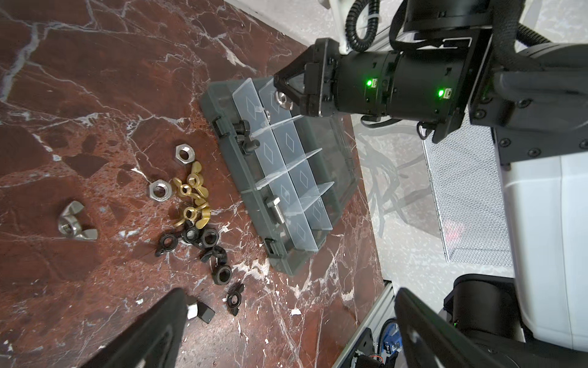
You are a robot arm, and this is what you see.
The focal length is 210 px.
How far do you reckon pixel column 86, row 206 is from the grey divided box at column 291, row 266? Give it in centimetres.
~26.7 cm
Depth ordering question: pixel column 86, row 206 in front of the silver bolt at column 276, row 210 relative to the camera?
yes
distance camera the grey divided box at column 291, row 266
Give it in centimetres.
That's 34.0 cm.
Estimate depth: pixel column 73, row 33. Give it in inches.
It's roughly 8.7 in from the lens.
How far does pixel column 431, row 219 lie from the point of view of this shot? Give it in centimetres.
Close to 61.7 cm.
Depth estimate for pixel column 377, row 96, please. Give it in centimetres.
Close to 19.4 cm.
